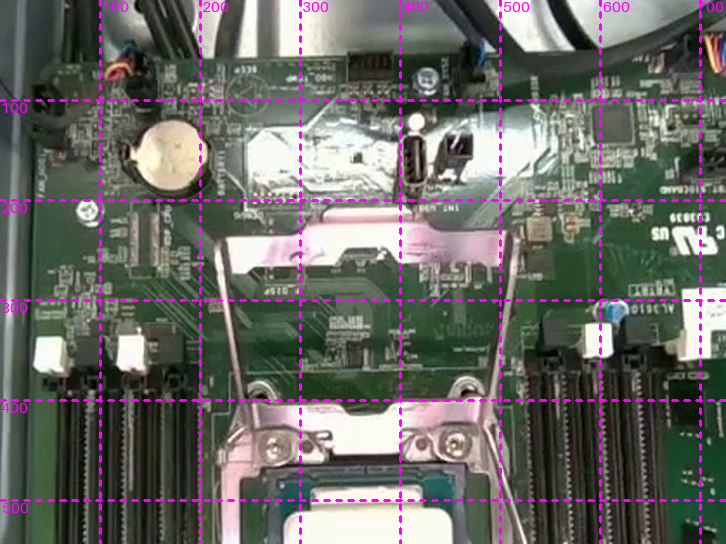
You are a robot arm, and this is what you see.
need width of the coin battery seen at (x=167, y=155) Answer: ~22mm
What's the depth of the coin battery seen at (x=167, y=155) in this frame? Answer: ~186mm
